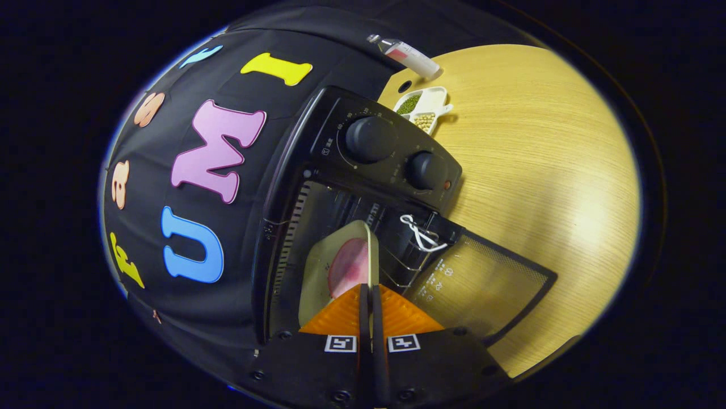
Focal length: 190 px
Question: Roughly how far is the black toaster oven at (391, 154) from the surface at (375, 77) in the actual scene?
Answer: ~81.2 centimeters.

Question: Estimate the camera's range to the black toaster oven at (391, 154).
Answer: ~14.1 centimeters.

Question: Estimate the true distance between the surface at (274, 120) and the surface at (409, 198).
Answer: ~61.3 centimeters.

